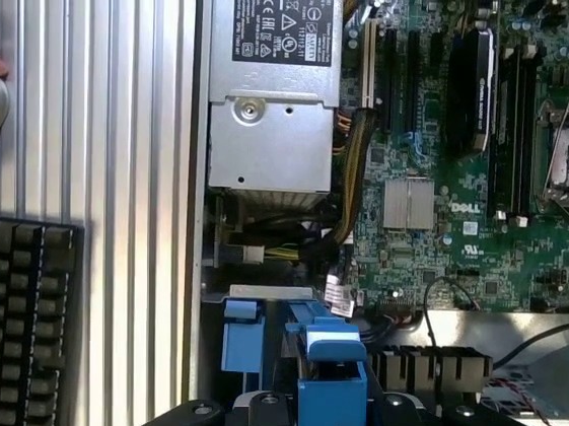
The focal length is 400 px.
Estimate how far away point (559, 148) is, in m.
0.359
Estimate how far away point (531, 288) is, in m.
0.364
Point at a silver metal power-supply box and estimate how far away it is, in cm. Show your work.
Position in the image: (276, 48)
Opposite edges: (210, 100), (336, 105)
Size in pixels = √((336 - 210)² + (105 - 100)²) = 126 px
True size ≈ 6.5 cm
Depth = focal length · true size / size in pixels = 400 · 6.5 / 126 = 20.6 cm
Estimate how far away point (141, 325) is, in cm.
37.7
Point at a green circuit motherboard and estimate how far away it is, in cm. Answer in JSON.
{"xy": [551, 263], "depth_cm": 36.5}
